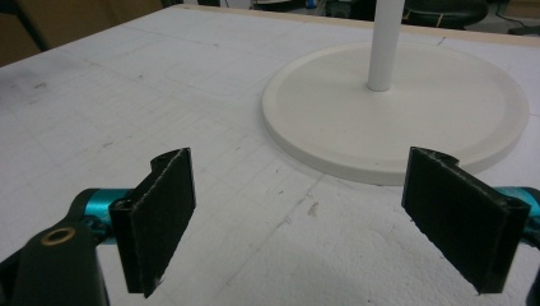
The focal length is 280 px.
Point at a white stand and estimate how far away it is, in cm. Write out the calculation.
Location: (452, 109)
Endpoints: (264, 114), (527, 114)
Size in pixels = 527 - 264 = 263 px
Real size ≈ 18.8 cm
Distance from the camera = focal length × real size / size in pixels = 280 × 18.8 / 263 = 20.0 cm
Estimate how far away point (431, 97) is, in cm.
21.9
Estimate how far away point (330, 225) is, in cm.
15.9
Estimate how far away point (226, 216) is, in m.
0.174
